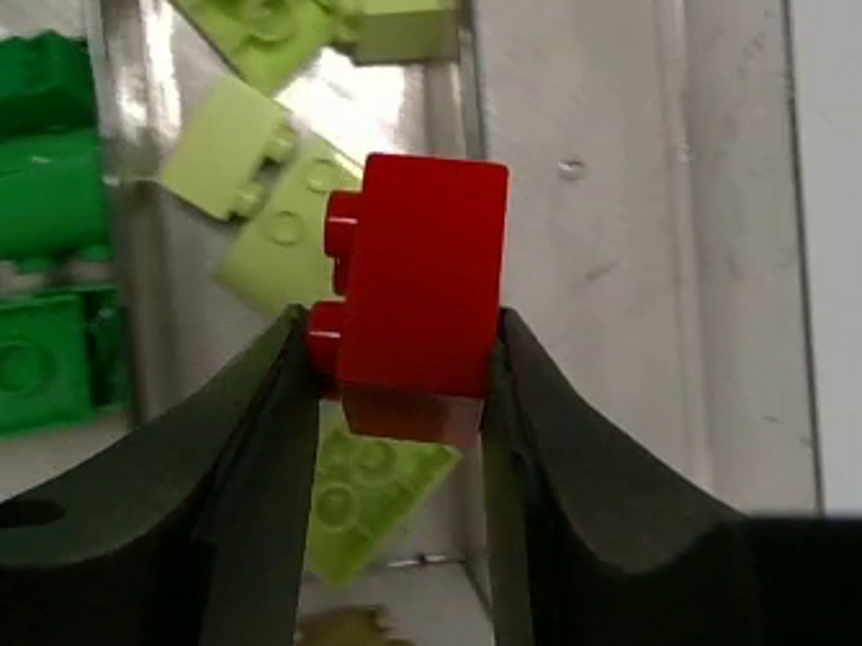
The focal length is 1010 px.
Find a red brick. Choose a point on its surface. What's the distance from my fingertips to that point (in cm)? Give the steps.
Where the fingertips would meet: pixel (403, 328), depth ≈ 14.9 cm
Red brick: pixel (423, 258), depth ≈ 12.8 cm
Ahead = object depth − fingertip depth = 12.8 − 14.9 = -2.1 cm
Right of the fingertips ≈ 0.3 cm
Down from the fingertips ≈ -1.1 cm
Total distance = √(ahead² + right² + down²) = √((-2.1)² + 0.3² + (-1.1)²) = 2.4 cm
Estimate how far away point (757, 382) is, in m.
0.27
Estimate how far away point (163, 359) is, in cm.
25.3
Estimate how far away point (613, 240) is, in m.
0.29
